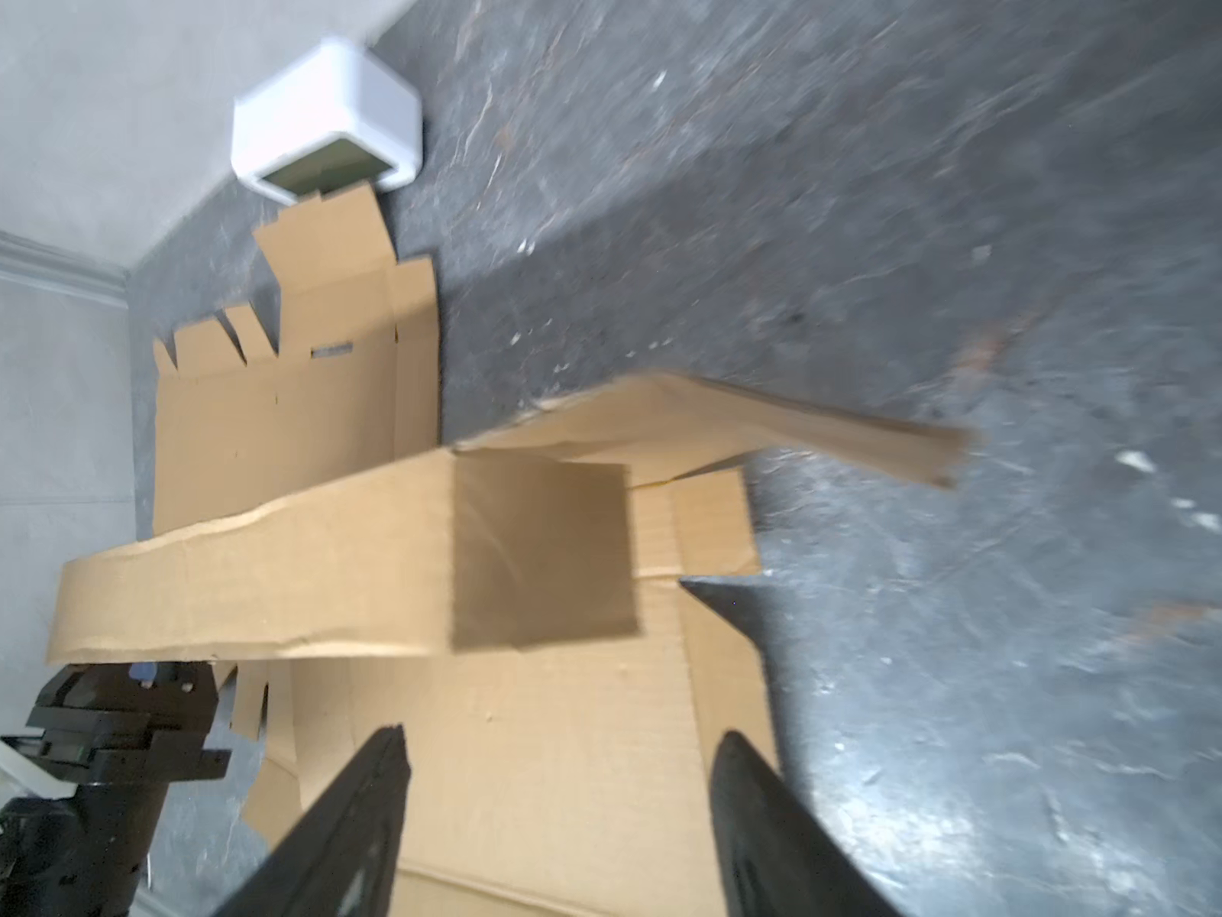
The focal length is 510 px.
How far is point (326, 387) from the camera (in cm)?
42.6
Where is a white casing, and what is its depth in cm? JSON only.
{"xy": [338, 93], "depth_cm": 30.8}
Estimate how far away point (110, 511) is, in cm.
69.0
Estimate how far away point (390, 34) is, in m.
0.394
